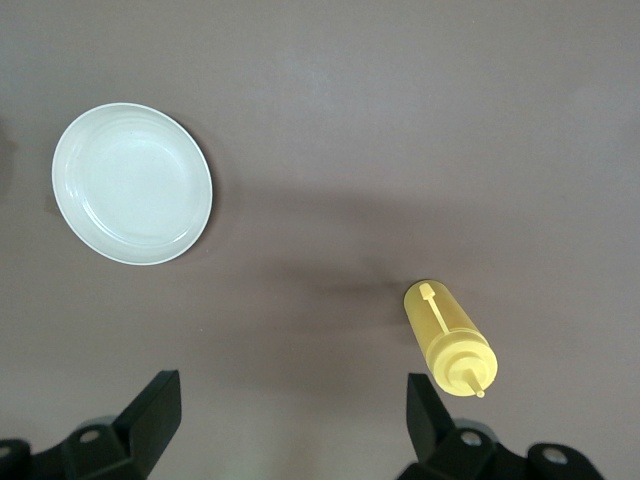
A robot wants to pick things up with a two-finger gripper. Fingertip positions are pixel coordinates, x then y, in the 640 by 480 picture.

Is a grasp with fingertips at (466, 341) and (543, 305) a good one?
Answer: No

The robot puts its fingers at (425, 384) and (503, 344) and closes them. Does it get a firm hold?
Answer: Yes

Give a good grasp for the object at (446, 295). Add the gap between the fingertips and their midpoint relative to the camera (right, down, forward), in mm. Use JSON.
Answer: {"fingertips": [[422, 375], [496, 337]], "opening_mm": 82, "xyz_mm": [136, 115, 385]}

